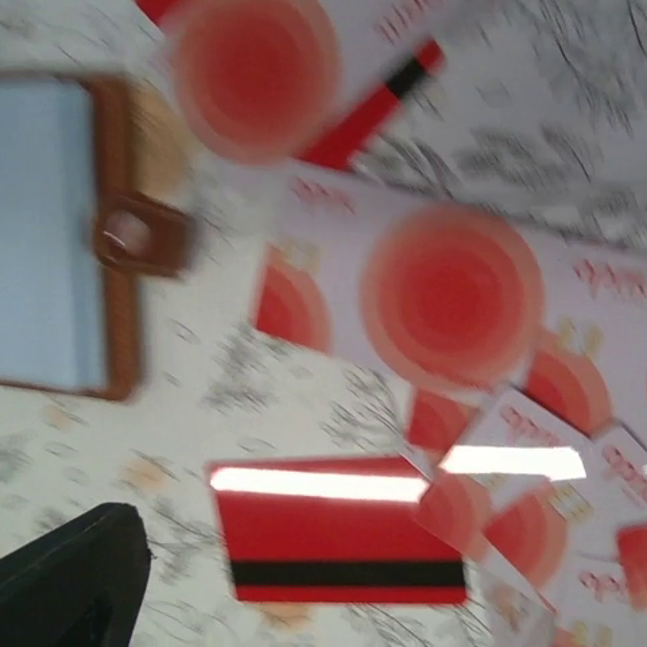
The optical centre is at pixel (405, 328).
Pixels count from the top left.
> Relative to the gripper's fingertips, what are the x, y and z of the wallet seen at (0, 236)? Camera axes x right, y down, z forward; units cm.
(-13.3, -6.4, 9.0)
